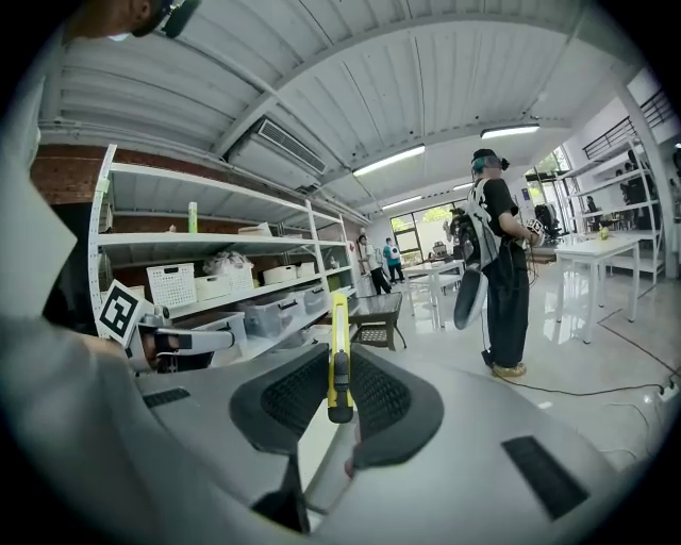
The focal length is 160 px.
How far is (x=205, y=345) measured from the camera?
153 millimetres

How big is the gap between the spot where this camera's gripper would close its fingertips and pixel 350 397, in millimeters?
37

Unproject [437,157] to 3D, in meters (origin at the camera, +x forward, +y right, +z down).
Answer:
(2.648, 1.996, -2.349)

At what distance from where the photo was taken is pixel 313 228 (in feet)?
6.590

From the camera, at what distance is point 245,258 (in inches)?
50.08

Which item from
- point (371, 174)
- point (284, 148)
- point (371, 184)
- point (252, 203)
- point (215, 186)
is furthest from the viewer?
point (371, 184)

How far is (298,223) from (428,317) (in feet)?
8.308

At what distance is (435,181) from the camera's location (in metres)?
3.544

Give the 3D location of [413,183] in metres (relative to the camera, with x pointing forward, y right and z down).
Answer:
(3.803, 1.915, -2.312)

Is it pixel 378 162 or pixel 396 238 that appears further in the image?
pixel 396 238

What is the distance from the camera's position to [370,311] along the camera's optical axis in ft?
4.142

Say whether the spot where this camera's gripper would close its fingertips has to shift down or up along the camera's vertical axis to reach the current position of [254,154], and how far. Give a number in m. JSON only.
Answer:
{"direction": "up", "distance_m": 1.441}

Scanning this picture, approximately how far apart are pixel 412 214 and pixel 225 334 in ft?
17.865

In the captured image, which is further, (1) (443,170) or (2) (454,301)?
(1) (443,170)

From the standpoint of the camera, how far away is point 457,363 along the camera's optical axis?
115.9 cm

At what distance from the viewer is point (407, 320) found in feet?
7.784

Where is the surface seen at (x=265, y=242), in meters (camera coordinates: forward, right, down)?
(1.304, -0.659, -0.240)

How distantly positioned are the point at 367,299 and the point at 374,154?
2.526 m

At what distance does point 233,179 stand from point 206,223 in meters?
0.781

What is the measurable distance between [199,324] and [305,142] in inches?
100.79

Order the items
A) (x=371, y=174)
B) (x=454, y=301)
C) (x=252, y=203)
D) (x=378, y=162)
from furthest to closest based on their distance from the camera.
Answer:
1. (x=371, y=174)
2. (x=454, y=301)
3. (x=378, y=162)
4. (x=252, y=203)

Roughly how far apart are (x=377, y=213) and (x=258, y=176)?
4029 mm

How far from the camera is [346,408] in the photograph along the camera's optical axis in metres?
0.084

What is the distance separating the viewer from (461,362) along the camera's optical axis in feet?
3.771

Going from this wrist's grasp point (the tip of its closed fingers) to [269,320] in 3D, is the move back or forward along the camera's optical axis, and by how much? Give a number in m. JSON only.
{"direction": "forward", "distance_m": 1.033}

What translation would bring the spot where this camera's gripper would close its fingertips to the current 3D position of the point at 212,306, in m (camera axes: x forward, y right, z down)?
(0.723, -0.797, 0.172)

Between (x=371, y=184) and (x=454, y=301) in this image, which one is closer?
(x=454, y=301)
